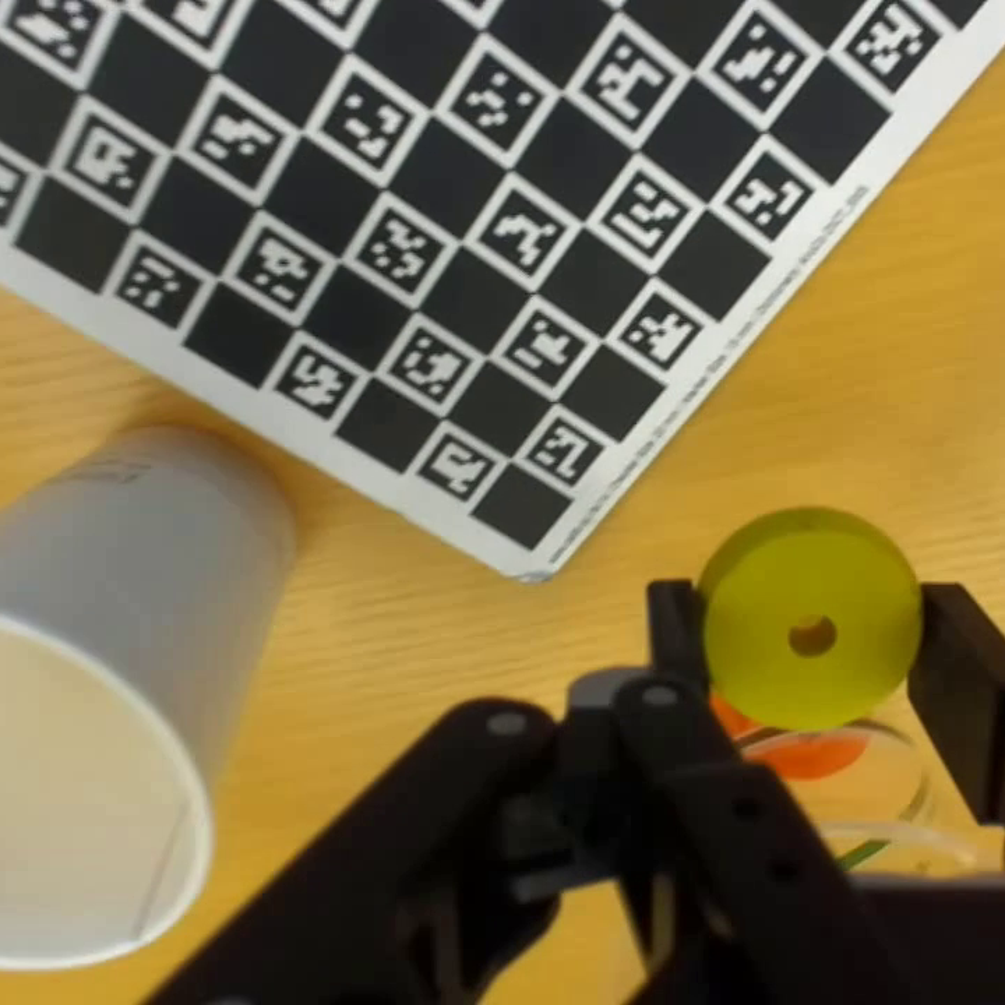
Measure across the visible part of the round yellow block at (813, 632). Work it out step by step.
Real span ≈ 3.7 cm
Edges: (797, 506), (826, 729)
Span in pixels = √((826 - 797)² + (729 - 506)²) = 225 px
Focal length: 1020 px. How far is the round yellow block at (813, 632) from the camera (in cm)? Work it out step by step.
Distance from the camera = focal length · real span / span in pixels = 1020 · 3.7 / 225 = 16.8 cm
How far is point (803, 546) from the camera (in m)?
0.156
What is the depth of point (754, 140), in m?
0.225
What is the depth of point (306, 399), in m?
0.251
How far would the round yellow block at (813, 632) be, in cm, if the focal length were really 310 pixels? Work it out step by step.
Distance from the camera = focal length · real span / span in pixels = 310 · 3.7 / 225 = 5.1 cm
